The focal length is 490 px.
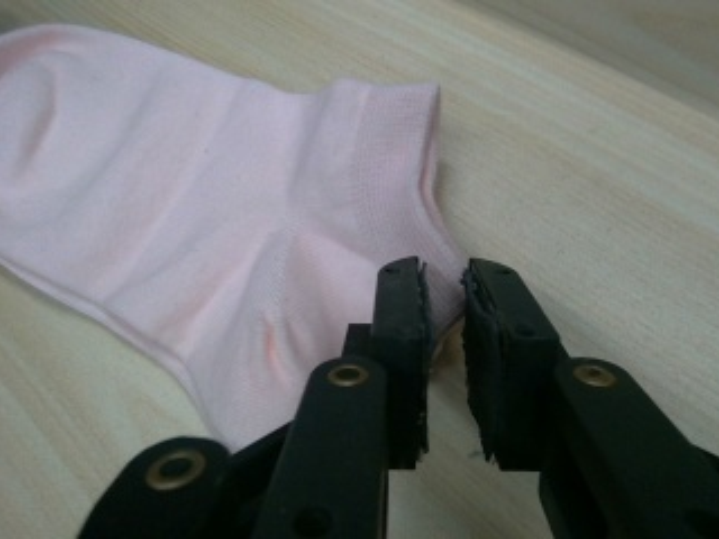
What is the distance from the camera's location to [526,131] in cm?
13.6

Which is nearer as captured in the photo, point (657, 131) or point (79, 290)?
point (657, 131)

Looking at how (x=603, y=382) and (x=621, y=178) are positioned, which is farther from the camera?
(x=621, y=178)

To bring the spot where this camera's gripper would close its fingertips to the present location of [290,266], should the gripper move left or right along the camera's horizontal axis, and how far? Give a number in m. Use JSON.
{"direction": "left", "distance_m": 0.034}

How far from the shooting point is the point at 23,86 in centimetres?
17.5

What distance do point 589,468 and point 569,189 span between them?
89 mm

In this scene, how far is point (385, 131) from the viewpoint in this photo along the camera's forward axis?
11.7 cm

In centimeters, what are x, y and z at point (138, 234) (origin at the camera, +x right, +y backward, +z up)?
(-6.1, -14.0, 1.0)

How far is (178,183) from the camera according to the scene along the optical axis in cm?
14.5

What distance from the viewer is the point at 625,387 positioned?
0.065 meters

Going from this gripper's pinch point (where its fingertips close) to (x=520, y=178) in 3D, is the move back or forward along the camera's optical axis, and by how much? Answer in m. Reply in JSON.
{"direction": "forward", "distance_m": 0.020}

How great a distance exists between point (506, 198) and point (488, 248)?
1.5 cm

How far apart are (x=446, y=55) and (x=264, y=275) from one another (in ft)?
0.303

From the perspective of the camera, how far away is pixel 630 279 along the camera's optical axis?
11.6 cm

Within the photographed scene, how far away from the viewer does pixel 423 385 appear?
77 millimetres

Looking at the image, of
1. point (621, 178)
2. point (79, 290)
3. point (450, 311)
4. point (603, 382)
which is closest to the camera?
point (603, 382)

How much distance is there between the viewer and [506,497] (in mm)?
107

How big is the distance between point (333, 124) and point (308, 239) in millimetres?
31

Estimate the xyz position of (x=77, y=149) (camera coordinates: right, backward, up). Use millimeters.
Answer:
(-90, -164, 39)

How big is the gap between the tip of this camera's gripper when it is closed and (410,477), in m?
0.041

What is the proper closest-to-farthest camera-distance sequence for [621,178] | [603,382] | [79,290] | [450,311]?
[603,382] → [450,311] → [621,178] → [79,290]

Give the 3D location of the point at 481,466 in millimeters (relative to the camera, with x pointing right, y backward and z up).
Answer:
(28, -110, -45)

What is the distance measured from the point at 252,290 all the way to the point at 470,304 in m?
0.051

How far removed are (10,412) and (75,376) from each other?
0.021 metres

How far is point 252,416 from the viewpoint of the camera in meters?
0.101

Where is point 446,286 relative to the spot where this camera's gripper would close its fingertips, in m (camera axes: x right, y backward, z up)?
(0.000, 0.011, 0.005)
